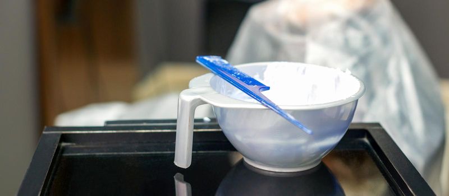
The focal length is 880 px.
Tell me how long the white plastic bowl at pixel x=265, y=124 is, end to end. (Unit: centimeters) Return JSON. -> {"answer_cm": 15.5}
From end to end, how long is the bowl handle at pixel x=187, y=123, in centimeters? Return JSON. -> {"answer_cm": 7.5}
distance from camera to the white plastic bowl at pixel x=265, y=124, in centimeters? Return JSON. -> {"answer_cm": 79.7}
